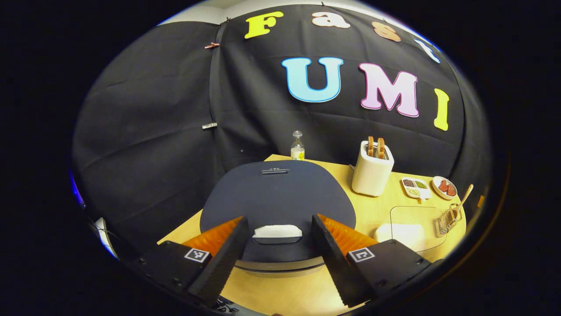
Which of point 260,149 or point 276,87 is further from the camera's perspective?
point 260,149

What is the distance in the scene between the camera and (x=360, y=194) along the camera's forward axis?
0.45 m

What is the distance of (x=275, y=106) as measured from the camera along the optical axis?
72.0 cm

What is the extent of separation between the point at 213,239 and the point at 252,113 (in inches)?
31.70

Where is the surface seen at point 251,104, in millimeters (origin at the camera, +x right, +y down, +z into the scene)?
(-170, -380, 761)

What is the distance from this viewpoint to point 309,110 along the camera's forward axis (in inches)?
26.35

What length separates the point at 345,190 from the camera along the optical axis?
0.48m

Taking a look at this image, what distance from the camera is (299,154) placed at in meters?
0.61

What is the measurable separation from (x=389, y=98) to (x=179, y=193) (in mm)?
1281

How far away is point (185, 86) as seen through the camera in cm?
57.3

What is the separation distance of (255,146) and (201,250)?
814 mm

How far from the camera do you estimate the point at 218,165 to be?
90.4cm

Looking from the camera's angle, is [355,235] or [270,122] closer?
[355,235]

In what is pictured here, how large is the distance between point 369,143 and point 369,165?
0.09 metres

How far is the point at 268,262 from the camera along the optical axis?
0.10m

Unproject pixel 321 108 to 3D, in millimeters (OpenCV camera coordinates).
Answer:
(209, -303, 642)

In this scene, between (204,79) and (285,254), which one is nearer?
(285,254)
